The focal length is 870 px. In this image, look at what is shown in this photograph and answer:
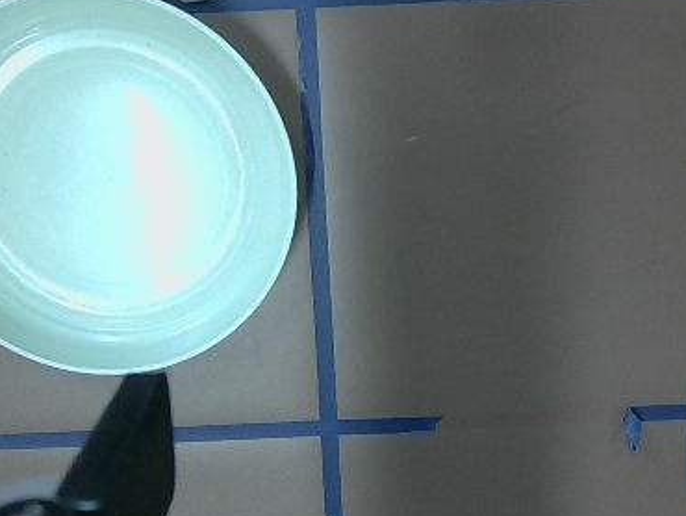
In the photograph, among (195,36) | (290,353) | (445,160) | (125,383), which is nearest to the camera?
(125,383)

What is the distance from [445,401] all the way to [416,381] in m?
0.021

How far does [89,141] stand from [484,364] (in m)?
0.241

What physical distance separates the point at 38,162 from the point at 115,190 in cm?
4.1

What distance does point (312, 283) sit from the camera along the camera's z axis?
0.469m

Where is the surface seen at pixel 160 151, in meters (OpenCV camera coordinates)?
(-0.093, -0.054, 0.441)

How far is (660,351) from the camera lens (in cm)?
47.7

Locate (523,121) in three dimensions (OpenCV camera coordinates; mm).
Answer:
(92, -70, 436)

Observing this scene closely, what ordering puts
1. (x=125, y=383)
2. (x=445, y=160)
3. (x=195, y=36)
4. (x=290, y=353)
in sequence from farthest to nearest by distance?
(x=290, y=353), (x=445, y=160), (x=195, y=36), (x=125, y=383)

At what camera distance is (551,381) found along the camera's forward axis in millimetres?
485

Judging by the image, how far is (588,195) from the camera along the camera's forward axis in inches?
17.66

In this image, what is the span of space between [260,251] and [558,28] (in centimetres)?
18.7

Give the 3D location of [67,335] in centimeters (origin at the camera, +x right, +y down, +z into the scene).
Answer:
(-14.5, 4.0, 46.8)

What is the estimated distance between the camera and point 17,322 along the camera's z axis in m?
0.464

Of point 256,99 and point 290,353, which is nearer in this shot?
point 256,99

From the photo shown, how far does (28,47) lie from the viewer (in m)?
0.421

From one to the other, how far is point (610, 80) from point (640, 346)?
0.148m

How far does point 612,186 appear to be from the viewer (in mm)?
446

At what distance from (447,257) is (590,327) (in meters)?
0.088

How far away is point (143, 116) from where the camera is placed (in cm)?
43.5

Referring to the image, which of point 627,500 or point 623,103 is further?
point 627,500

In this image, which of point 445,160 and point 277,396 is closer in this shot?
point 445,160

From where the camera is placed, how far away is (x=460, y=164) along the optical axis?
1.459 ft
